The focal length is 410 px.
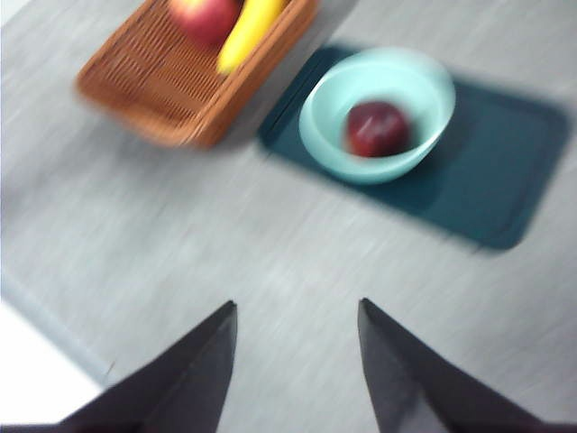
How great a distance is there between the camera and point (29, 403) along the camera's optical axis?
36.6 cm

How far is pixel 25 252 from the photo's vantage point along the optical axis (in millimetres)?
439

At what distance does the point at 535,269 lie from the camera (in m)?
0.314

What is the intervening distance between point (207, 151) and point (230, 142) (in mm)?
26

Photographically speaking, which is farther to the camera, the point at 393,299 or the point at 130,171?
the point at 130,171

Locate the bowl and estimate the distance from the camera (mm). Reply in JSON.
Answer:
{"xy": [361, 79], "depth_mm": 386}

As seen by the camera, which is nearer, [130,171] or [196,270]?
[196,270]

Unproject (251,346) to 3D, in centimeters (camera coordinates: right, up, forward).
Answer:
(-3.6, -10.9, 33.9)

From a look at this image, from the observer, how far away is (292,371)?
323 mm

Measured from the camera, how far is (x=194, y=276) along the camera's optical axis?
0.379 metres

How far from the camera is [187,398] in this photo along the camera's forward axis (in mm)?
82

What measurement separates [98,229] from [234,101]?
19.7cm

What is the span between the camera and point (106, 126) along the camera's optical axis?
0.495 metres

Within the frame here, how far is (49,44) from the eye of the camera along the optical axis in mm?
600

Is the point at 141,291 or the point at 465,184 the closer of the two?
the point at 465,184

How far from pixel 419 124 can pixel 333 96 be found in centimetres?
8.4

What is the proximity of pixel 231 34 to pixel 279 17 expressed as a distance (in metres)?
0.057

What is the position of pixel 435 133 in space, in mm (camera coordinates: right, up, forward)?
(110, 64, 321)
